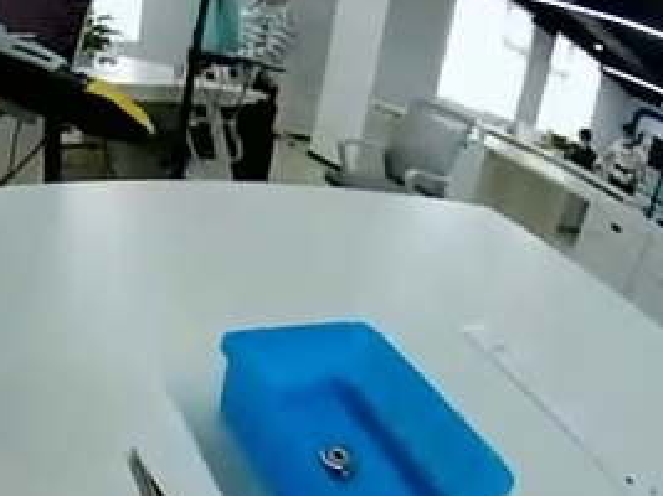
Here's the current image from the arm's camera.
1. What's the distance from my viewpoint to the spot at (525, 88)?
~587.1 centimetres
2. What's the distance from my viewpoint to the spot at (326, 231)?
~72.0 centimetres
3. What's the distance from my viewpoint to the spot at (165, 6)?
~403.7 centimetres
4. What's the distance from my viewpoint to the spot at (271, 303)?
~48.4 centimetres
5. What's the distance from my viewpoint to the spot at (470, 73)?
~532.3 centimetres
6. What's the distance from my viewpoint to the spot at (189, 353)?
~37.6 centimetres
